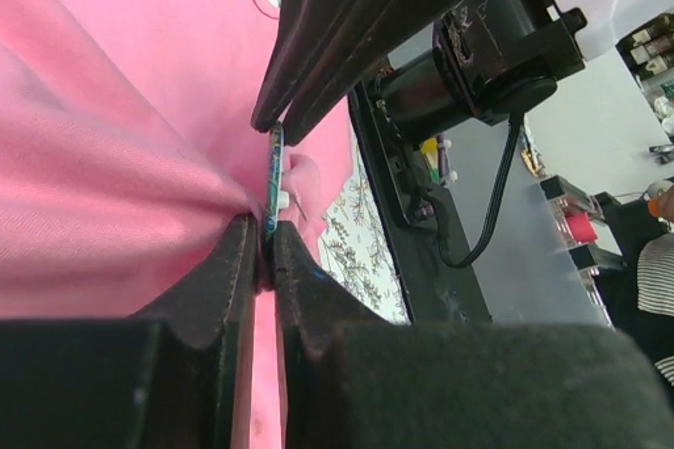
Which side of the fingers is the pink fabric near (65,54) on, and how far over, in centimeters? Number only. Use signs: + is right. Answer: -7.4
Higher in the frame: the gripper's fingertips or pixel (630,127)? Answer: pixel (630,127)
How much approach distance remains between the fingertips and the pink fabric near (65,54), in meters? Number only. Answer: 0.069
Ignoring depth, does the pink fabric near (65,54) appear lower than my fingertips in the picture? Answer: no
